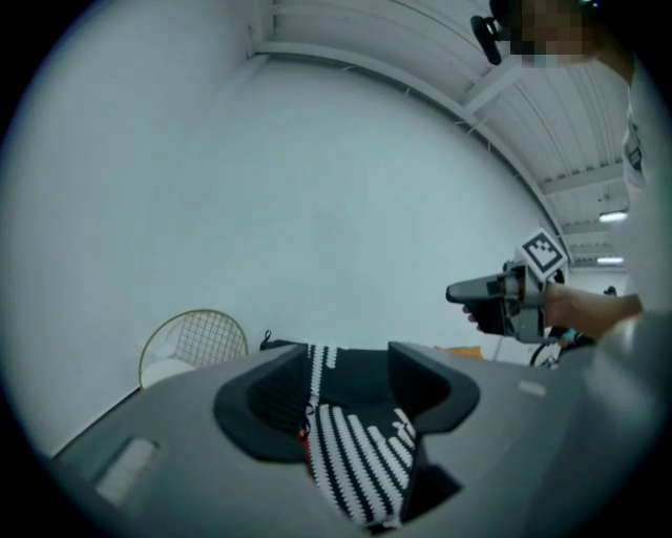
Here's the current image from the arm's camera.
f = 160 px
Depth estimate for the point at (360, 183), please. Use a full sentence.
The estimated depth of the point at (360, 183) from the camera is 92.5 cm.
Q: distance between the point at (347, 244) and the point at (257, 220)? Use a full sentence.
The distance of the point at (347, 244) from the point at (257, 220) is about 51.1 cm.
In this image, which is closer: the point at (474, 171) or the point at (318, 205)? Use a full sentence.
Comparing how far the point at (474, 171) and the point at (318, 205) are from the camera, the nearer is the point at (318, 205).
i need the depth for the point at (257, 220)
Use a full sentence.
In camera coordinates, the point at (257, 220) has a depth of 77.6 cm.
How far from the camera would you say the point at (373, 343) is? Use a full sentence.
Seen from the camera, the point at (373, 343) lies at a depth of 91.8 cm.
